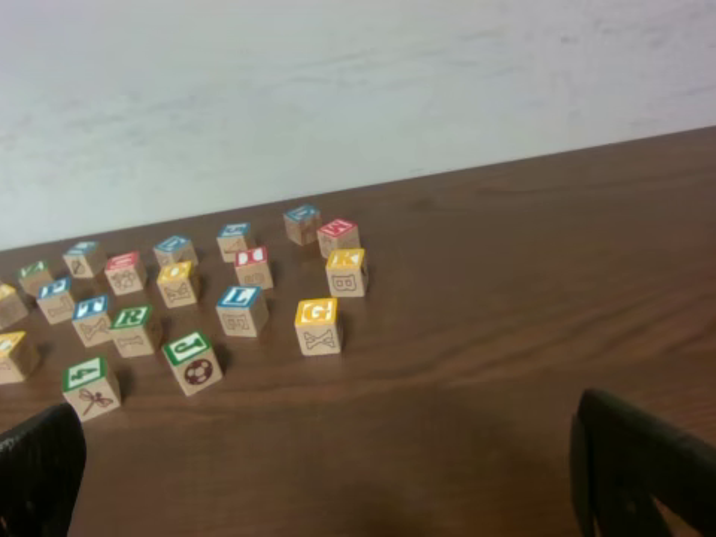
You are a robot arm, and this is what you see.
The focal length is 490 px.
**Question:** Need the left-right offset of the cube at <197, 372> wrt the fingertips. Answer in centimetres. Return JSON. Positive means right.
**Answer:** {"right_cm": -8.7}

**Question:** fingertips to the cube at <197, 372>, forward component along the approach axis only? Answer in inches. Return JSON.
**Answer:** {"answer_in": 8.3}

